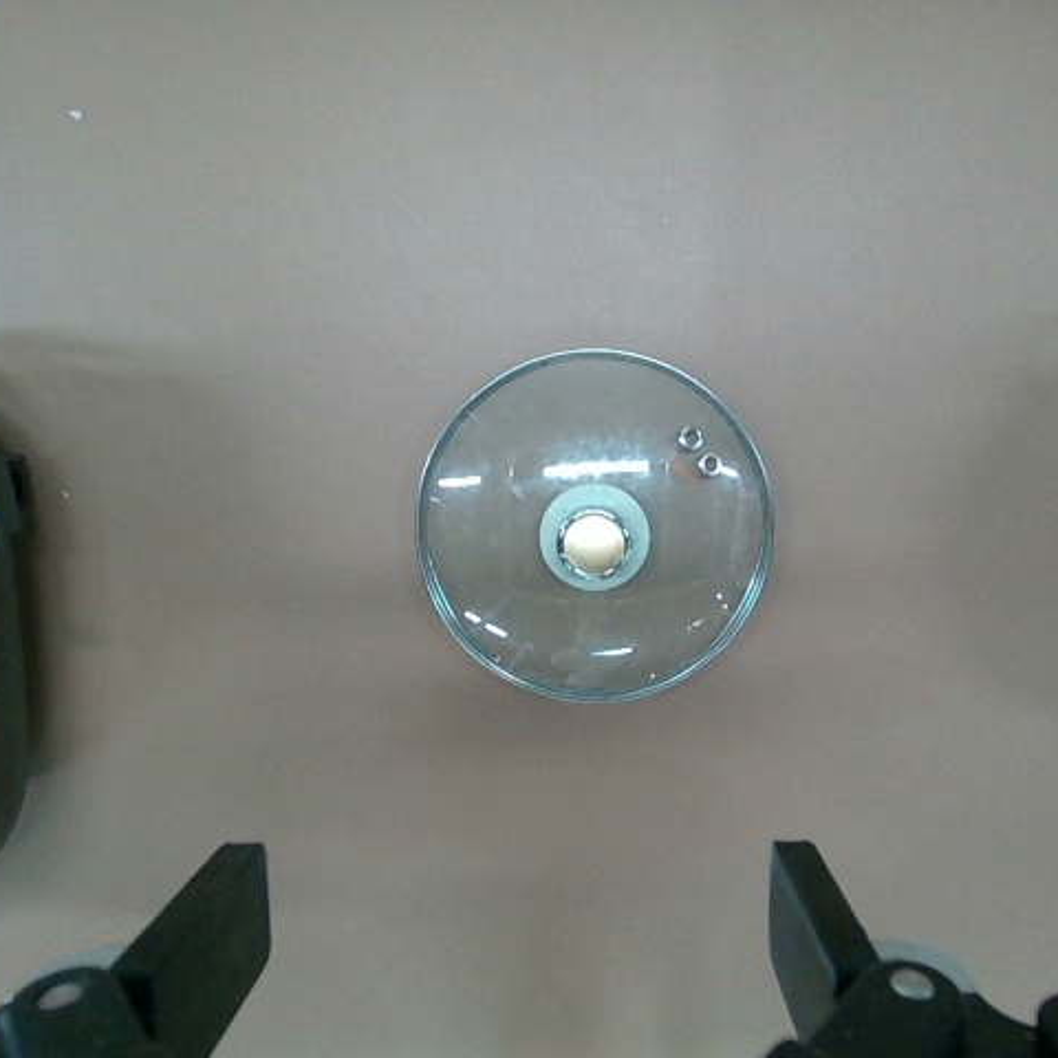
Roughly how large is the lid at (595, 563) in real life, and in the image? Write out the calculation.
True span ≈ 23.8 cm
Endpoints: (595, 351), (595, 702)
Apparent span = 702 - 351 = 351 px
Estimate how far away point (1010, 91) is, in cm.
52.5
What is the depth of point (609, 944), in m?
0.63
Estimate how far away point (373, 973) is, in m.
0.64
